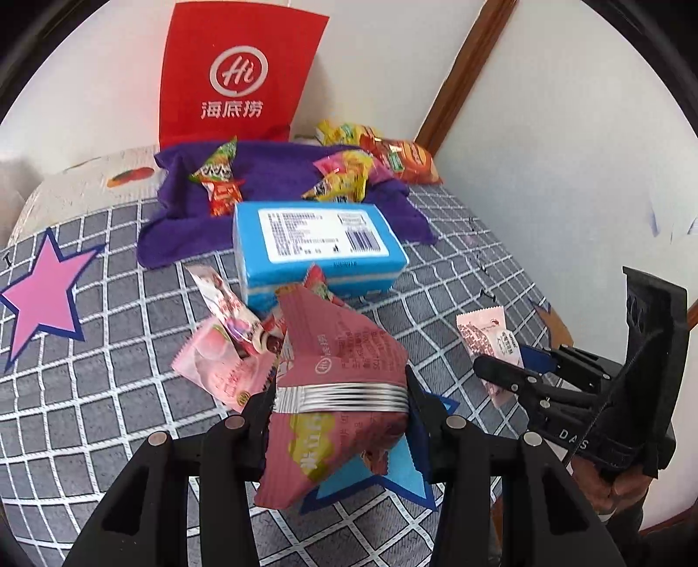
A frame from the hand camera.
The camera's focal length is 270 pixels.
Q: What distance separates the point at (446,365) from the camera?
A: 262 mm
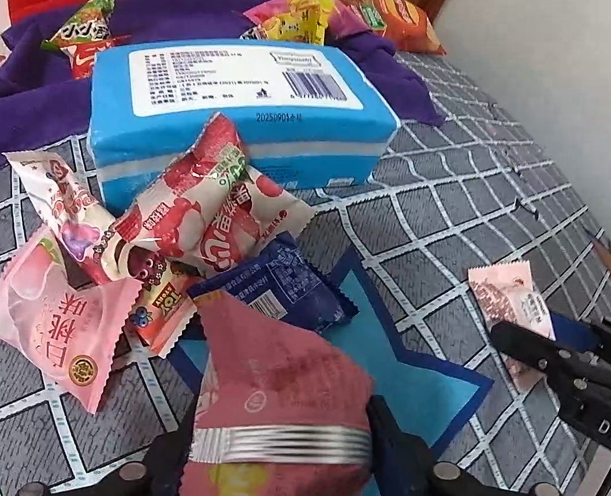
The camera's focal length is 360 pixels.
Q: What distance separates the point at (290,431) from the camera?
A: 78 mm
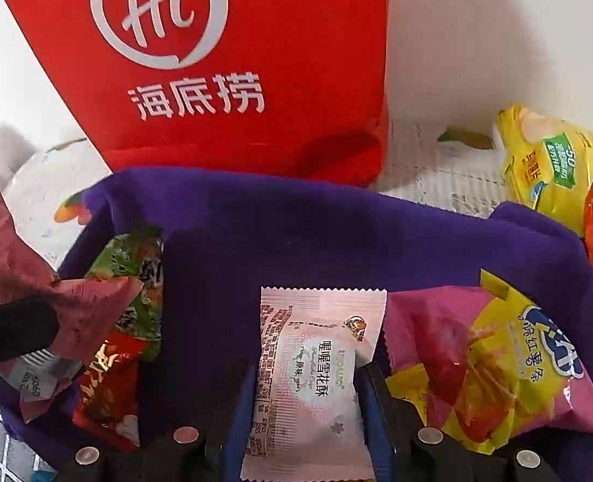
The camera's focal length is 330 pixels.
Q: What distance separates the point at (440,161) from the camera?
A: 254 mm
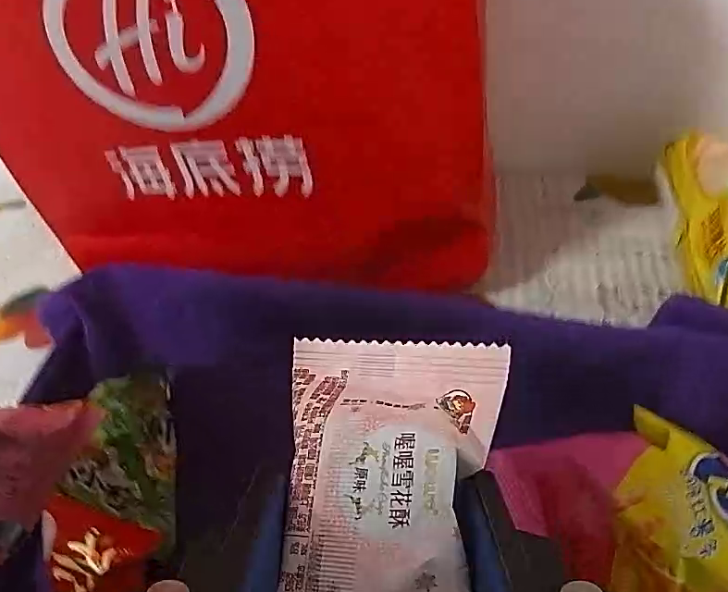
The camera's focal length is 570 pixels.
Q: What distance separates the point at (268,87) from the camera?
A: 186 mm
